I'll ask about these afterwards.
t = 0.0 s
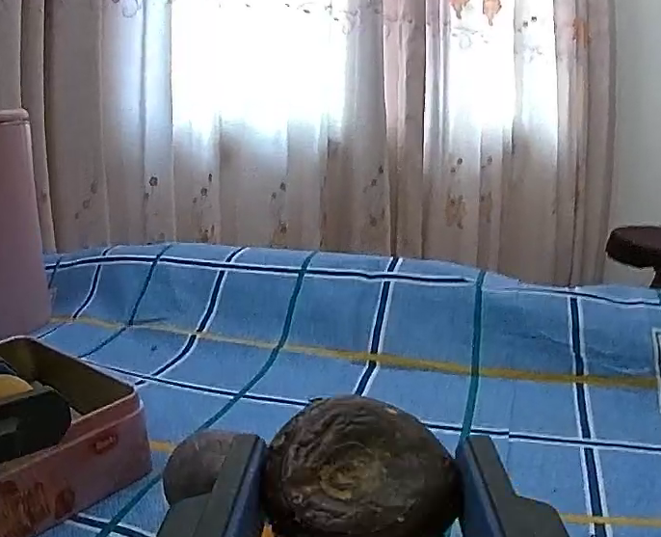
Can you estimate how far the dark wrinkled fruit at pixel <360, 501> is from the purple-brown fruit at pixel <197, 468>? 16.3 cm
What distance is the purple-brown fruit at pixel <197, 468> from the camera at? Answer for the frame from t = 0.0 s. 24.3 cm
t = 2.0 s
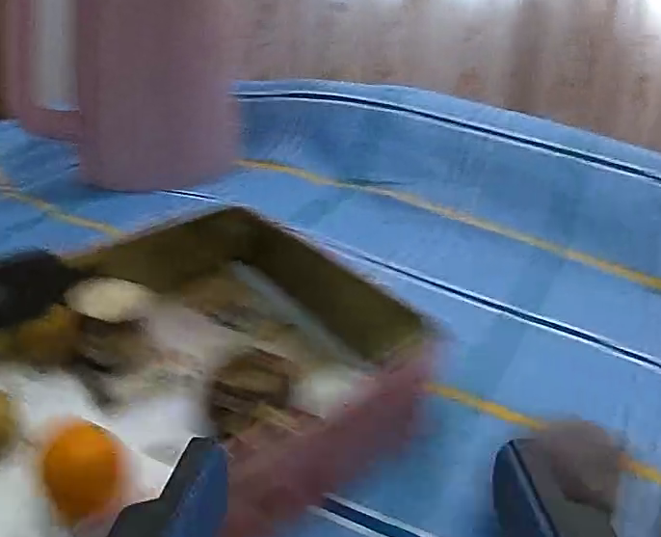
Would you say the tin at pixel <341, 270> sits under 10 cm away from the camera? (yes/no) no
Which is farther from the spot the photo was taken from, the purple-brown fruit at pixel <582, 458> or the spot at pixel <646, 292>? the spot at pixel <646, 292>
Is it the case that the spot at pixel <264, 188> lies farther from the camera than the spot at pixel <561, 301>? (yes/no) yes
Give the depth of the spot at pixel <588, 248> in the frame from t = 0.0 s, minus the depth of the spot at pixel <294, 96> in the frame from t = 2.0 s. 183.9 cm
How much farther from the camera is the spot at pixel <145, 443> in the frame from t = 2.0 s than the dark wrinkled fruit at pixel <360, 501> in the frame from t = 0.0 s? 11.9 cm
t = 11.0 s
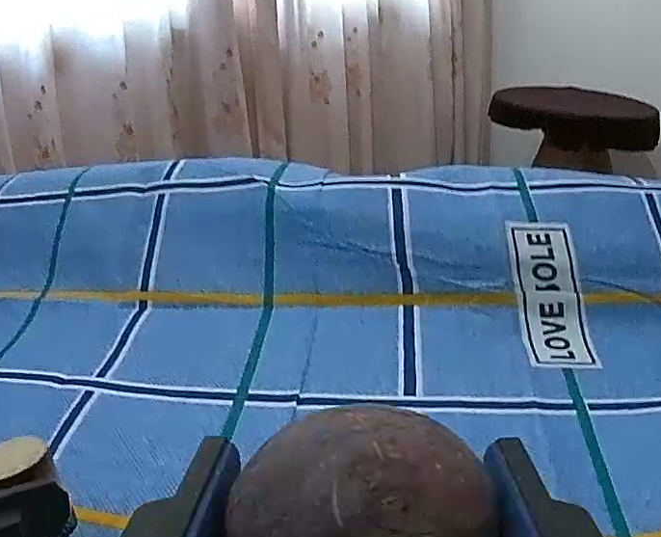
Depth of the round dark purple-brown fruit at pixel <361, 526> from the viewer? 8.5 cm
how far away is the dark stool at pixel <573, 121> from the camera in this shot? 175.1 cm
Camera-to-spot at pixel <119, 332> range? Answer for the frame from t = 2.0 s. 24.4 cm
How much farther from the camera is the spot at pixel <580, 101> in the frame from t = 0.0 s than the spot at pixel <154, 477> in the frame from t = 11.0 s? 194.4 cm
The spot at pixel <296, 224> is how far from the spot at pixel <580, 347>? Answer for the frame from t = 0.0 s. 111.8 cm
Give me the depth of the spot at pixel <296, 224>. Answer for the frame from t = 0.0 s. 147.5 cm
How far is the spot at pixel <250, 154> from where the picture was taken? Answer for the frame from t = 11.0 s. 147.1 cm
